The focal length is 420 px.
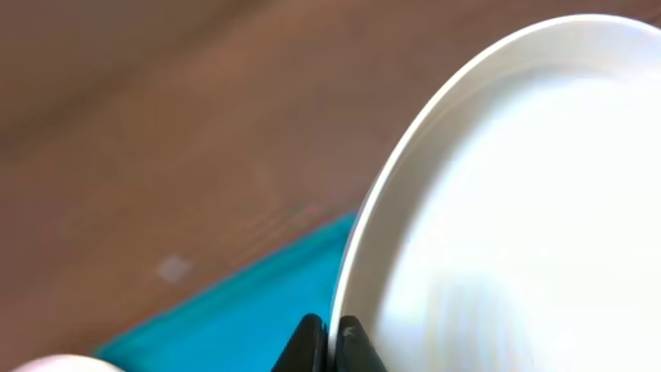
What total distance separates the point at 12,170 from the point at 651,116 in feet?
1.982

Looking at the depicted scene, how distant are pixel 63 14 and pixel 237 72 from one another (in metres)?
0.178

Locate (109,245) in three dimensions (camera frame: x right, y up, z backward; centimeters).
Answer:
(-21.6, -5.8, -40.5)

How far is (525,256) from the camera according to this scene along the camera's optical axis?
0.432 ft

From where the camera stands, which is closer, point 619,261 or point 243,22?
point 619,261

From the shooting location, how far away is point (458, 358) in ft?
0.409

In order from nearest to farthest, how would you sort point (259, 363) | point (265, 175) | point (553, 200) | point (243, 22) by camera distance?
point (553, 200) < point (259, 363) < point (265, 175) < point (243, 22)

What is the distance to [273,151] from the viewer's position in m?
0.389

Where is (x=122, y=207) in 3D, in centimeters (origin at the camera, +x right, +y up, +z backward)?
(-20.9, -2.2, -41.8)

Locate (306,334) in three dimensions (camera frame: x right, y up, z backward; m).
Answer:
(-0.005, -0.029, -0.082)

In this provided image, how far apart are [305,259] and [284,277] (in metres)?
0.023

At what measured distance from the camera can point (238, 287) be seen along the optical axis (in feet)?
1.106

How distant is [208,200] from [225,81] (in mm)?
134

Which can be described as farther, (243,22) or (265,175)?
(243,22)

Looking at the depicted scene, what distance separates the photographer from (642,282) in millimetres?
144

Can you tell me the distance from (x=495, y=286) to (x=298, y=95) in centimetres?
31.1

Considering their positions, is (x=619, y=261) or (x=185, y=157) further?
(x=185, y=157)

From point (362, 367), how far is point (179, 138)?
1.328 feet

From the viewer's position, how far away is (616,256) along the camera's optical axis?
14.1 cm

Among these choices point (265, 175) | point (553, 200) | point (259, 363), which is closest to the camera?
point (553, 200)

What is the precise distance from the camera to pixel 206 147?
16.36 inches

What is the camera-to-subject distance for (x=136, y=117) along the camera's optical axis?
1.517 ft

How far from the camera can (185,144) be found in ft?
1.394
